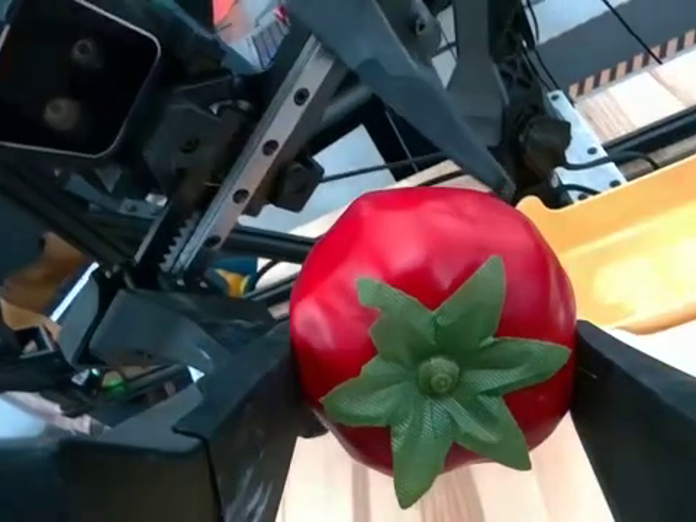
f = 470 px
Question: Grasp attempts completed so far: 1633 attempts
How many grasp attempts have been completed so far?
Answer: 1633 attempts.

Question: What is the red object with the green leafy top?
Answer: It is a tomato, most likely a toy one.

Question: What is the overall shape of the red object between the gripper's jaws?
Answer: Roughly round.

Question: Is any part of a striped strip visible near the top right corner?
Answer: Yes, it is.

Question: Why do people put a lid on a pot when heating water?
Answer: A lid keeps the heat in, so the water boils sooner.

